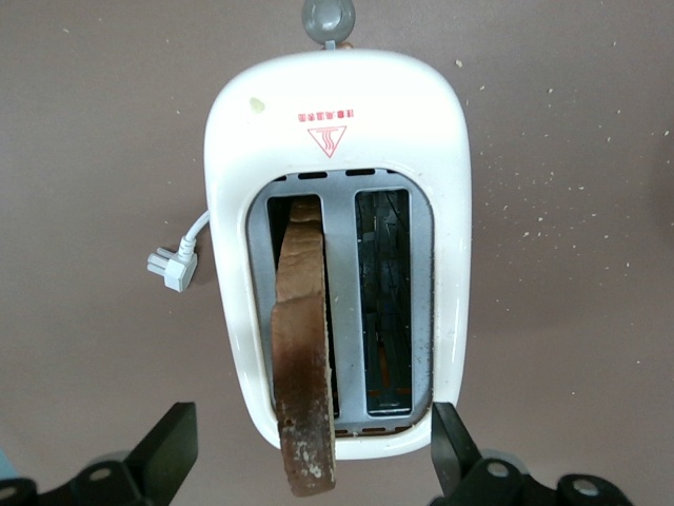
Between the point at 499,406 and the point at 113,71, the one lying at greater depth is the point at 499,406.
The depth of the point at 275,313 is 148 millimeters.
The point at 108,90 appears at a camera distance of 325 millimeters.
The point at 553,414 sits 423 millimeters from the camera.
